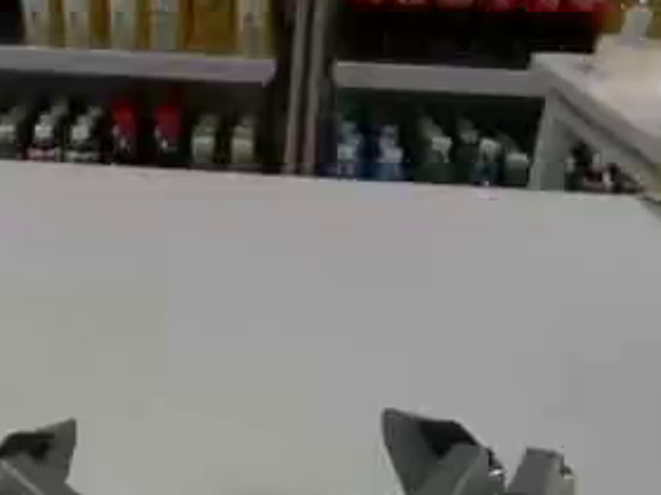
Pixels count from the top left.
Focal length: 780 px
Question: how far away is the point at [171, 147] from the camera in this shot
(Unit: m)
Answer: Looks like 1.358 m.

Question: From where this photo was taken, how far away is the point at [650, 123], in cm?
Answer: 88.8 cm, roughly.

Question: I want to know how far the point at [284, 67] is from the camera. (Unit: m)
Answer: 1.269 m.

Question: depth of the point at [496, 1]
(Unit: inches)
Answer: Estimated at 51.9 in.

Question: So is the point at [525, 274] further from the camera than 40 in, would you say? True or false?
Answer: false

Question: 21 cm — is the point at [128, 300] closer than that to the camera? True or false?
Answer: false

